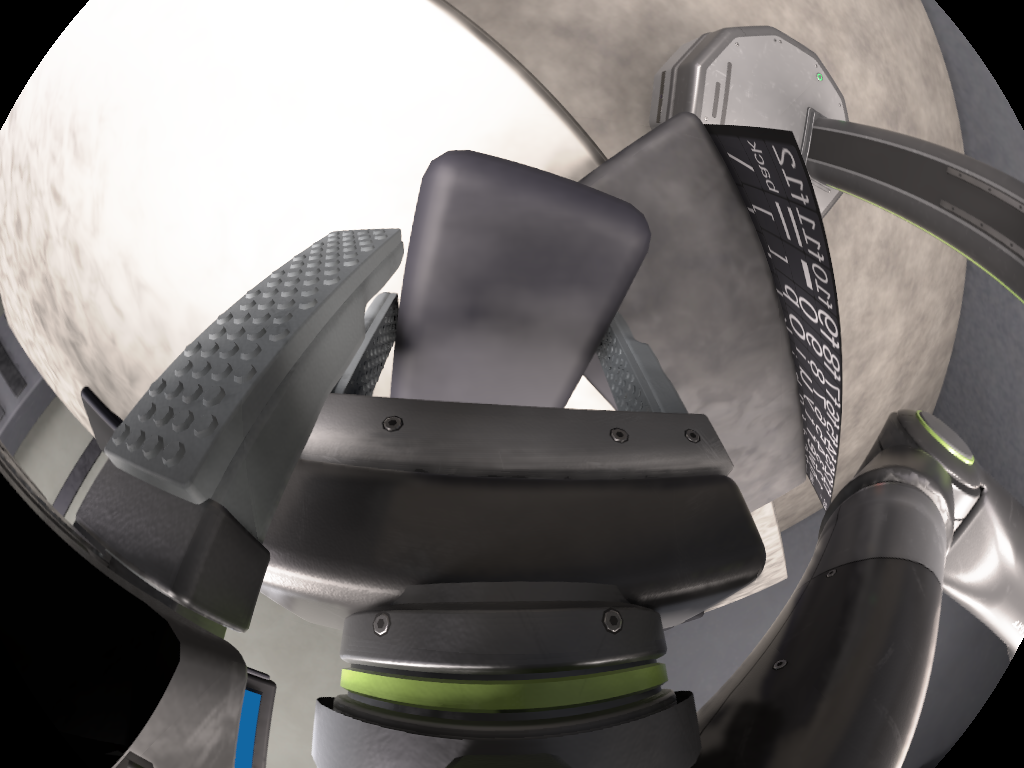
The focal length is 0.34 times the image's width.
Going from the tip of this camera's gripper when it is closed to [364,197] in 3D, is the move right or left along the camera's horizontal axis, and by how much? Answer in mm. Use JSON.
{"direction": "left", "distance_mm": 83}

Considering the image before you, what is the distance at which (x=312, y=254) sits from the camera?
59mm

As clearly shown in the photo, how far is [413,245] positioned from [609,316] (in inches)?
3.17

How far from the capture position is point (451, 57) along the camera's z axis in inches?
4.80

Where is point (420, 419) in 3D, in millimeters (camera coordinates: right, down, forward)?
(-20, 8, 73)

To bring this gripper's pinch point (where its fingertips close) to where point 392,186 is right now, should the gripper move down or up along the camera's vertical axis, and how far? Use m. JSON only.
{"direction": "up", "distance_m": 0.084}

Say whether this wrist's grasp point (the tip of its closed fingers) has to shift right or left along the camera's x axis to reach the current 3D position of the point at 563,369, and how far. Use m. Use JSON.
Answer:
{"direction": "right", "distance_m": 0.028}

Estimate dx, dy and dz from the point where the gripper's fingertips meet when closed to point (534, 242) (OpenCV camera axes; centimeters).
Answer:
(1.4, -1.6, -5.0)

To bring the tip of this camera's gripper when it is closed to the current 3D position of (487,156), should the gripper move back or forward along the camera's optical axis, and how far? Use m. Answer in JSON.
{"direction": "back", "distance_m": 0.061}

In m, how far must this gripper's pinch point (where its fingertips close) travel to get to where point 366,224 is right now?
0.110

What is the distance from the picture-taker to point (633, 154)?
0.144 m

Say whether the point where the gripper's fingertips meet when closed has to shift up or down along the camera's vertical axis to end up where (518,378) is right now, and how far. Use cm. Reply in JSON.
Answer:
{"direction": "down", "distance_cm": 2.9}

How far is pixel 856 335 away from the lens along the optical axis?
1019 mm

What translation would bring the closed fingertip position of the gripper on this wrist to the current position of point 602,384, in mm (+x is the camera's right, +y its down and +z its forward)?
(69, 32, 74)

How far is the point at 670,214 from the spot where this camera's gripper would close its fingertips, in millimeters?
114

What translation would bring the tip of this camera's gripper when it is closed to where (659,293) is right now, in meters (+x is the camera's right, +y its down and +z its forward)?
(0.097, -0.024, 0.034)

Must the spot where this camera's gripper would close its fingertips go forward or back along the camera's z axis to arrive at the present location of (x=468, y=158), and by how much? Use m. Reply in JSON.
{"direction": "back", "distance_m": 0.065}

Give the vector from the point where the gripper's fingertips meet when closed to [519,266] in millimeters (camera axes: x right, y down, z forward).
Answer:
(9, -9, -44)

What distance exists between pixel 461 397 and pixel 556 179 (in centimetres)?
10.1

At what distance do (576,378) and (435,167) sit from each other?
0.346ft
